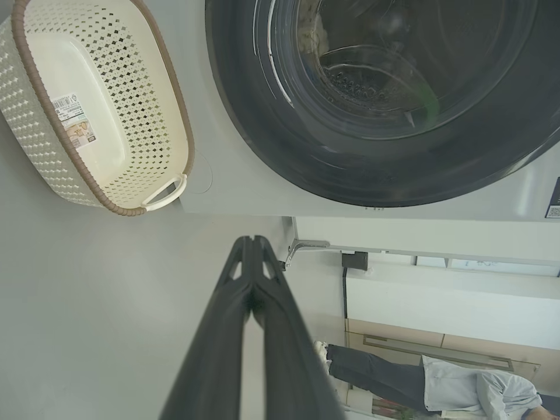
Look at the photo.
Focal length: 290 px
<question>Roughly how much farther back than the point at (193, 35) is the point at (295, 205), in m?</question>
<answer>0.109</answer>
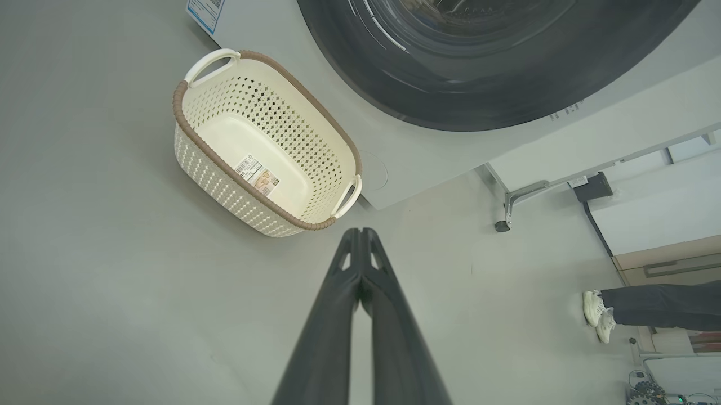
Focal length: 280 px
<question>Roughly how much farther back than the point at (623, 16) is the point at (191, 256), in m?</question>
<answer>0.146</answer>
